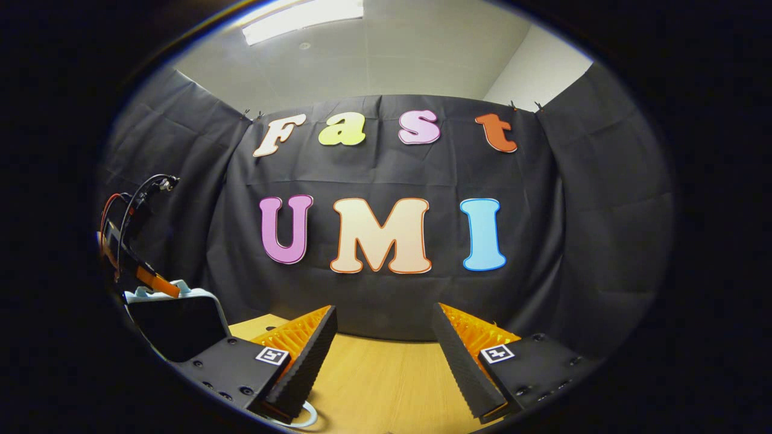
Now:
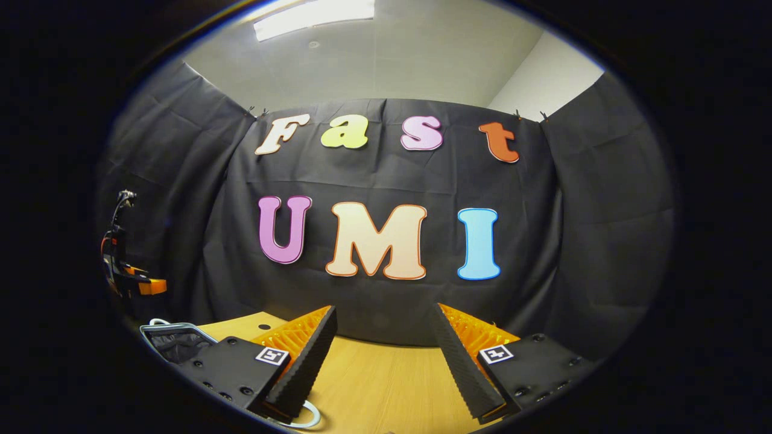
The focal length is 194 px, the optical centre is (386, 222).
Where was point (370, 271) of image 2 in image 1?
[375, 267]
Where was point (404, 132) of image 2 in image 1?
[401, 127]
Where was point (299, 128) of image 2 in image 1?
[296, 128]
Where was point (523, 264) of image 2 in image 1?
[528, 253]
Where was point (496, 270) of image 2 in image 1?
[501, 260]
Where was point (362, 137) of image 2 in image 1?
[359, 133]
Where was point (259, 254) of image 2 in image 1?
[262, 255]
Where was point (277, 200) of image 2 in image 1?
[278, 200]
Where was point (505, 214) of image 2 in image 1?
[507, 204]
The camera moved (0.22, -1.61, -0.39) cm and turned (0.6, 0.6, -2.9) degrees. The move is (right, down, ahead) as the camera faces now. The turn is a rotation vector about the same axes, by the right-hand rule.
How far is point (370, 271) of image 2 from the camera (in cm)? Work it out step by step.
Match in image 1: (375, 267)
Lens distortion: too large to triangulate
Depth by eye ≈ 68.8 cm
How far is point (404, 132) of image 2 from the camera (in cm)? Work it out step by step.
Match in image 1: (401, 127)
Lens distortion: too large to triangulate
Depth by eye ≈ 83.1 cm
